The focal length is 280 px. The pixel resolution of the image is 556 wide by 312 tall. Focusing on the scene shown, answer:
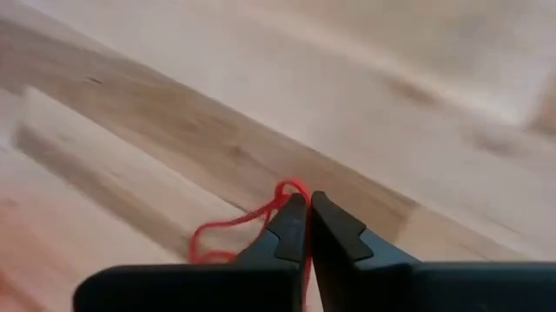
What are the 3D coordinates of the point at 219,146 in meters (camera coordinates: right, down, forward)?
(-0.033, -0.005, 0.143)

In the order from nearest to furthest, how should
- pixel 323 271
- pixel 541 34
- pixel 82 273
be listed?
pixel 323 271 → pixel 541 34 → pixel 82 273

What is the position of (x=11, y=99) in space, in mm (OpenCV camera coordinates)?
(-174, -37, 179)

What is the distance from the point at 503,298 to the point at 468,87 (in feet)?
0.33

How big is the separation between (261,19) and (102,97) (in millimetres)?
103

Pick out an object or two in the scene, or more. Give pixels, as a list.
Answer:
- red rubber band (228, 233)

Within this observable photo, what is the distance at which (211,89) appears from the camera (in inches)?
5.58

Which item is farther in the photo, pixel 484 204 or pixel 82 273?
pixel 82 273

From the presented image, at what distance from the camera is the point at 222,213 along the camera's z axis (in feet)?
0.48

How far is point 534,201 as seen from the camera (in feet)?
0.36

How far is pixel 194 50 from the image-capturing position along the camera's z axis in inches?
5.61

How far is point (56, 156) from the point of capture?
174mm

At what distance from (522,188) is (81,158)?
0.735 feet

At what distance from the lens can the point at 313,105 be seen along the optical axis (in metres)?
0.13

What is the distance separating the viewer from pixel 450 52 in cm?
11.3

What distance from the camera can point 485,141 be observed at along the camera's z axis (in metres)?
0.11

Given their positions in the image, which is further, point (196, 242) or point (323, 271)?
point (196, 242)
